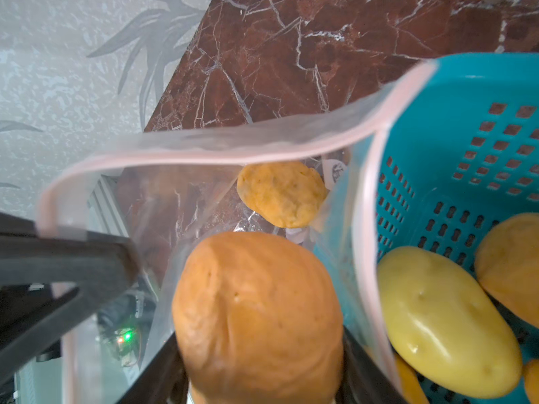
A person stands in front of the camera, facing it. Which of their hands, left or right, is nearer to the bright yellow wrinkled potato near (x=450, y=334)?
left

Adding atmospheric haze in post, where far objects fade toward gray, which of the lumpy orange oval potato near (x=257, y=310) or the bright yellow wrinkled potato near (x=450, y=334) would keep more of its original color?
the lumpy orange oval potato

Switching sharp focus from the bright yellow wrinkled potato near (x=450, y=334) to the lumpy orange oval potato near (x=257, y=310), should the focus distance move nearer or farther?
nearer

To slide the lumpy orange oval potato near (x=257, y=310) away from the bright yellow wrinkled potato near (x=450, y=334), which way should I push it, right or left, from the camera's view?
left

